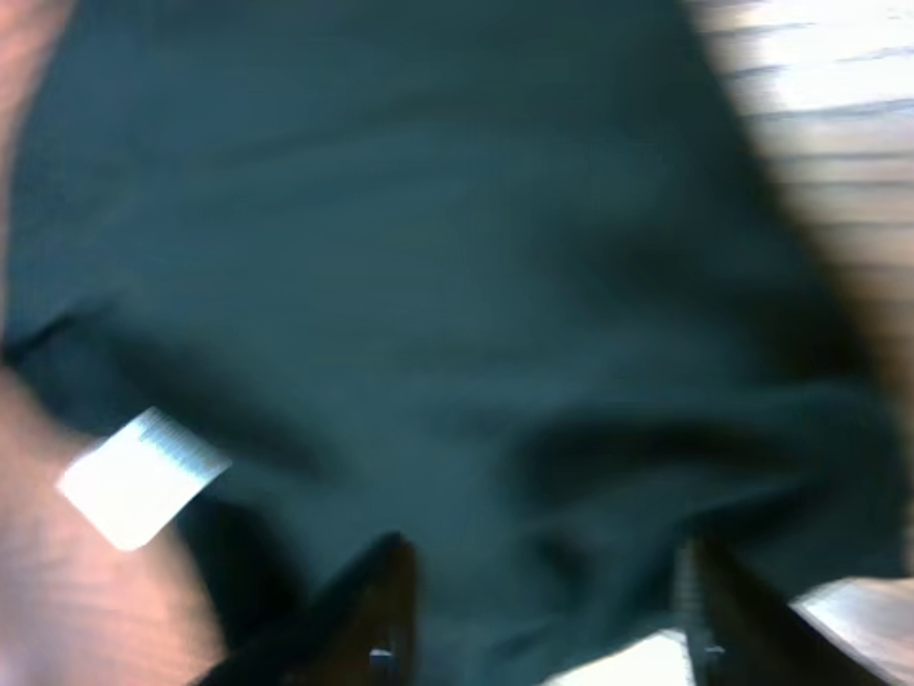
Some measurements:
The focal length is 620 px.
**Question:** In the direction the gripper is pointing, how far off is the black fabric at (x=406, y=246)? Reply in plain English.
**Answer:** Around 109 mm to go.

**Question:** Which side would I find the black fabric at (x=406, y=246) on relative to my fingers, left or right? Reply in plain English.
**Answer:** Left, as far as I can tell.

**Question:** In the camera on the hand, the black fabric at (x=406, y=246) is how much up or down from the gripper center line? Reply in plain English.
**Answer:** Roughly 19 mm up.

